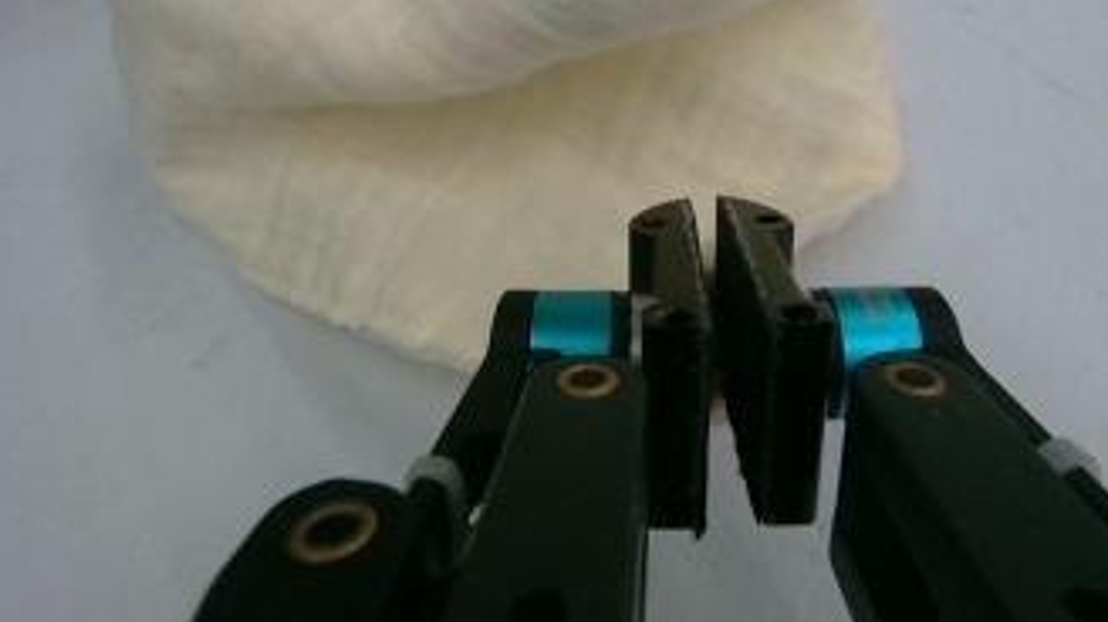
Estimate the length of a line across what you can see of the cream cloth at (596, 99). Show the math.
True span ≈ 14.5 cm
Endpoints: (133, 99), (890, 99)
Apparent span = 890 - 133 = 757 px
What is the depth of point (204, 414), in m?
0.130
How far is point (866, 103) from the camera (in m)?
0.150
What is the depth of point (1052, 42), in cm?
16.1
